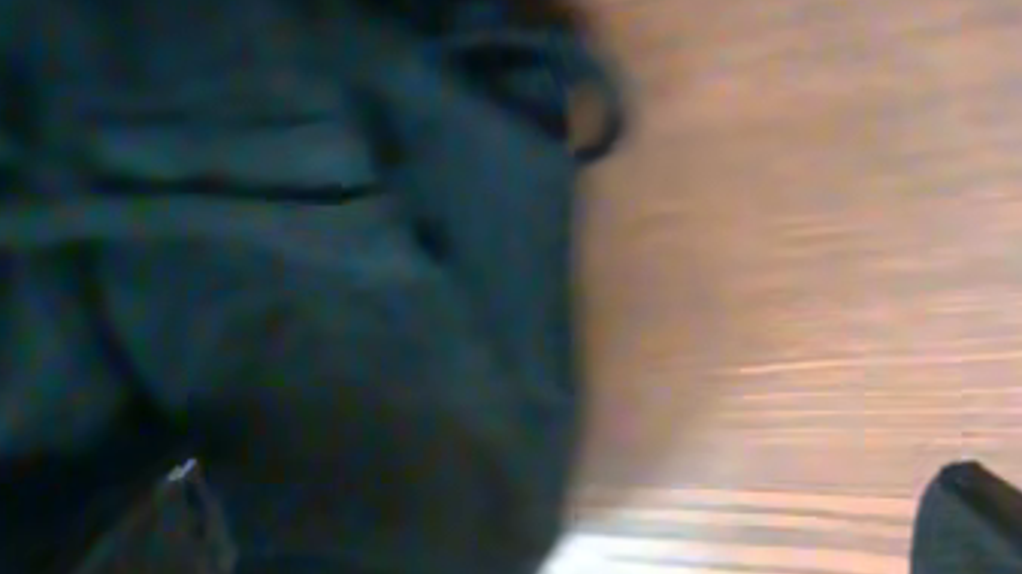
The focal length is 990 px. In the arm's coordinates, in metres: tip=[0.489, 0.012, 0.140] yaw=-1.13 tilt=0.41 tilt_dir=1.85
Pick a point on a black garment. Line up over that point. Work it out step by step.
Black garment: at (95, 161)
Spot straight below the gripper: (827, 101)
Error right in the picture ≈ -0.138 m
Error up in the picture ≈ -0.009 m
Picture right, in the arm's axes = (cos(yaw), sin(yaw)) = (cos(-1.13), sin(-1.13)) = (0.427, -0.904)
Picture up, in the arm's axes = (-sin(yaw), cos(yaw)) = (0.904, 0.427)
Move = error right × picture right + error up × picture up = -0.138 × (0.427, -0.904) + (-0.009) × (0.904, 0.427) = (-0.067, 0.121) m
Target = tip + move = (0.489, 0.012) + (-0.067, 0.121) = (0.422, 0.133) m
Length of the move = √((-0.067)² + 0.121²) = 0.138 m
Lined up before moving (within 0.02 m)? 0.138 ≥ 0.02, so no
